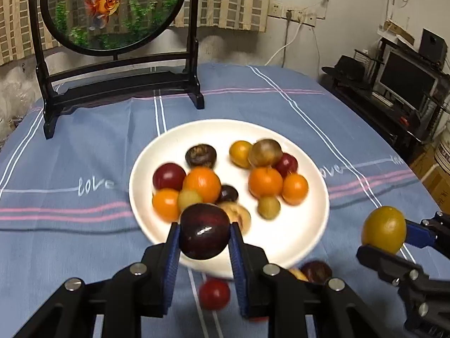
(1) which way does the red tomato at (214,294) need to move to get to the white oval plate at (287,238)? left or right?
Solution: right
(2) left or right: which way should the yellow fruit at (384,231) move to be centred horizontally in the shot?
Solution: left
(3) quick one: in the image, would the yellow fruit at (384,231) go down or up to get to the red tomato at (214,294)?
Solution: down
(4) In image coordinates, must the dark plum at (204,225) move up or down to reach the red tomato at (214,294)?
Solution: down
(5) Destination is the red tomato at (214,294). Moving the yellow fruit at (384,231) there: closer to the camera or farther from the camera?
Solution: farther
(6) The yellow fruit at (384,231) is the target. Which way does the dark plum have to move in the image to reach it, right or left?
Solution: right
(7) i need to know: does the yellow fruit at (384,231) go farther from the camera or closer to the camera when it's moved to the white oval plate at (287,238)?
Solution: farther
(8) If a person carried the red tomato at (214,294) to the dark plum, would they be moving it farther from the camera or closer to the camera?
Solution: closer
